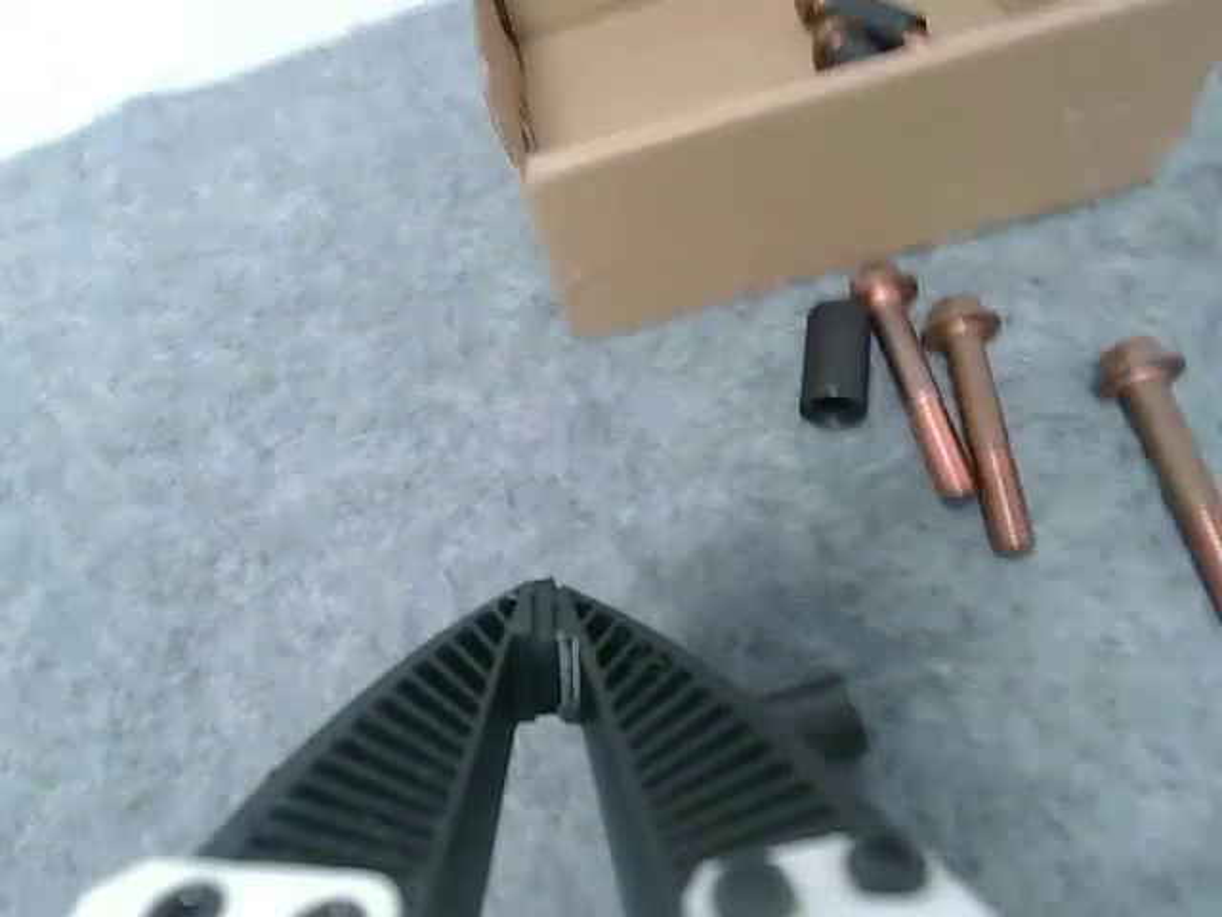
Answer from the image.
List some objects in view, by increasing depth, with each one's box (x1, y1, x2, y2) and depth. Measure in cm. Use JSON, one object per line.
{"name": "black cylinder", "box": [762, 674, 869, 760], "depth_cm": 18.3}
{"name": "copper bolt", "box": [1096, 336, 1222, 613], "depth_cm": 21.8}
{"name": "cardboard box", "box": [474, 0, 1222, 332], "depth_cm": 22.3}
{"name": "copper bolt", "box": [922, 296, 1035, 556], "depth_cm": 23.5}
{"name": "black cylinder", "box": [800, 300, 871, 428], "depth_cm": 23.5}
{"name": "copper bolt", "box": [852, 264, 976, 501], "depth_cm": 24.6}

